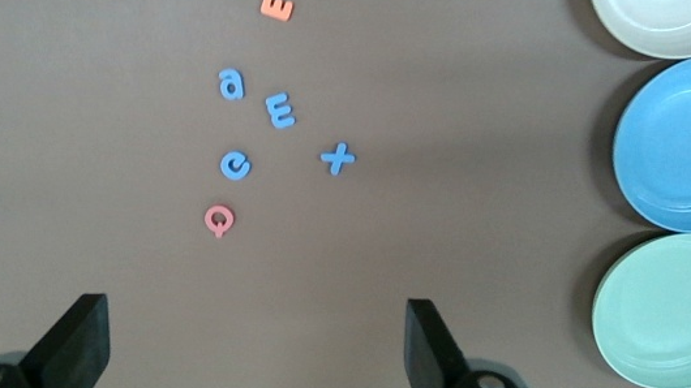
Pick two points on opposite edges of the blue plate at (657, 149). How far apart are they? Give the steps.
True size ≈ 16.7 cm
Edge pixels: (657, 76), (657, 224)
Size in pixels = 224 - 76 = 148 px
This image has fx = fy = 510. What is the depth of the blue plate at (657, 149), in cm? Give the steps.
Distance from the camera = focal length · true size / size in pixels = 510 · 16.7 / 148 = 57.5 cm
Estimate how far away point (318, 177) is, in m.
0.58
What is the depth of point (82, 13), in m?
0.56
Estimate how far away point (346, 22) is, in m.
0.55
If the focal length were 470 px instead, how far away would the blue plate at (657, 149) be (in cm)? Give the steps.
Distance from the camera = focal length · true size / size in pixels = 470 · 16.7 / 148 = 53.0 cm
